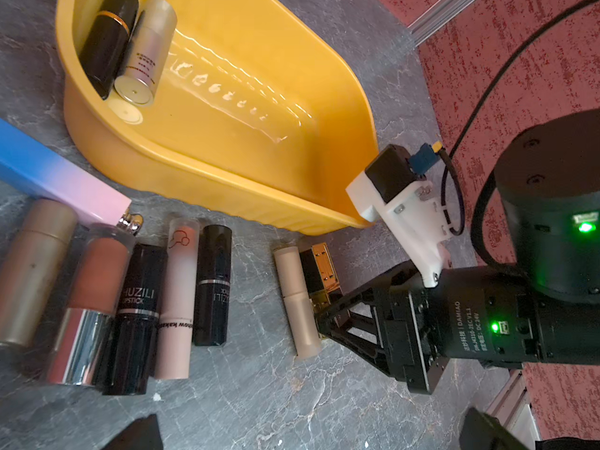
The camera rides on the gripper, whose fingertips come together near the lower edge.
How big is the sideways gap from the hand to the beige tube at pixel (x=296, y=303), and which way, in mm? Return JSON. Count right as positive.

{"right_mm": -12}

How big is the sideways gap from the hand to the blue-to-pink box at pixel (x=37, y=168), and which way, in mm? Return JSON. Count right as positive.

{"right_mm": -134}

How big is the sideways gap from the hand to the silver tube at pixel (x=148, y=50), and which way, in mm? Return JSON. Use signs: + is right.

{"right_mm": -106}

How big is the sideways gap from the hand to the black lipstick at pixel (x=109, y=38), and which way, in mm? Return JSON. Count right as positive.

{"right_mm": -124}

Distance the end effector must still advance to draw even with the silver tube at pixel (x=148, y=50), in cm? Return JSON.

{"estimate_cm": 17.8}

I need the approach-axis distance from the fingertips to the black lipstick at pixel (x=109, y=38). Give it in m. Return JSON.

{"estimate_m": 0.168}

